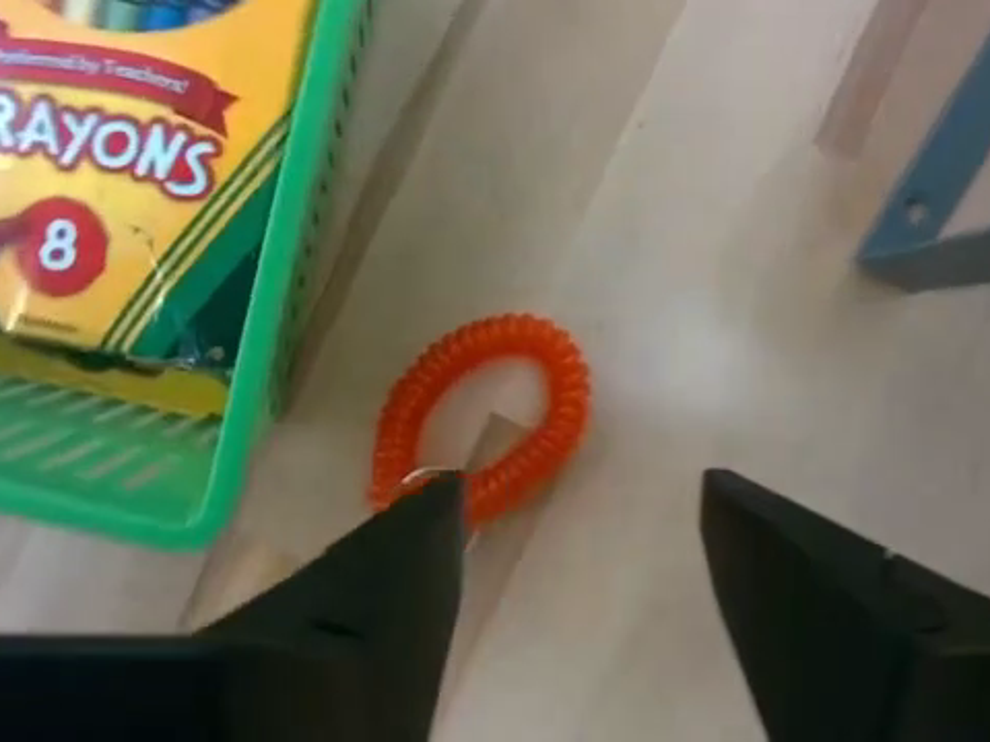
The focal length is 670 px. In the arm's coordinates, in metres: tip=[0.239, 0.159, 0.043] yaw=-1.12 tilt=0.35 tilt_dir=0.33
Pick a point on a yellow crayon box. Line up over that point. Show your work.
Yellow crayon box: at (79, 145)
Spot straight below the gripper: (560, 455)
Gap right in the image: about -0.093 m
Gap up in the image: about 0.063 m
Image right, in the arm's axes = (cos(yaw), sin(yaw)) = (cos(-1.12), sin(-1.12)) = (0.436, -0.900)
Image up, in the arm's axes = (-sin(yaw), cos(yaw)) = (0.900, 0.436)
Move = gap right * image right + gap up * image up = -0.093 * (0.436, -0.900) + 0.063 * (0.900, 0.436) = (0.016, 0.111) m
New position = tip + move = (0.239, 0.159) + (0.016, 0.111) = (0.255, 0.270) m
Distance to move = sqrt(0.016^2 + 0.111^2) = 0.112 m
Lined up before the move (within 0.02 m)? 0.112 >= 0.02, so no
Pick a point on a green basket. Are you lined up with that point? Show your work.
Green basket: at (265, 351)
Spot straight below the gripper: (560, 455)
Gap right in the image: about -0.053 m
Gap up in the image: about 0.023 m
Image right, in the arm's axes = (cos(yaw), sin(yaw)) = (cos(-1.12), sin(-1.12)) = (0.436, -0.900)
Image up, in the arm's axes = (-sin(yaw), cos(yaw)) = (0.900, 0.436)
Move = gap right * image right + gap up * image up = -0.053 * (0.436, -0.900) + 0.023 * (0.900, 0.436) = (-0.002, 0.058) m
New position = tip + move = (0.239, 0.159) + (-0.002, 0.058) = (0.237, 0.217) m
Distance to move = sqrt((-0.002)^2 + 0.058^2) = 0.058 m
Lined up (within 0.02 m)? 0.058 >= 0.02, so no
